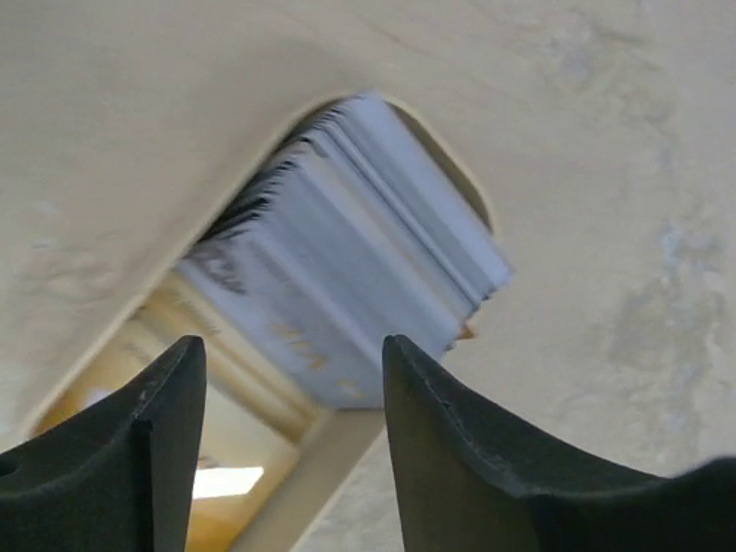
distance camera the credit cards at pixel (x=370, y=250)
(in mm) Reply in plain English.
Depth: 205mm.
What's the depth to pixel (x=626, y=205), in mm? Reply in plain English.
Maybe 329mm.
Pixel (x=733, y=216) or pixel (x=96, y=16), which one's closer? Reply in plain English.
Pixel (x=96, y=16) is closest.
which of pixel (x=662, y=64) and pixel (x=325, y=3) does the camera see from farther away
Reply in plain English.
Pixel (x=662, y=64) is the more distant one.
Would you say pixel (x=483, y=419) lies more than 200mm from where the camera is?
nope
Pixel (x=64, y=166) — depth, in mm? Reply in plain English.
The depth is 211mm.
What distance separates pixel (x=64, y=166) from pixel (x=626, y=205), in mm? Reply in plain English.
Straight line: 259mm.
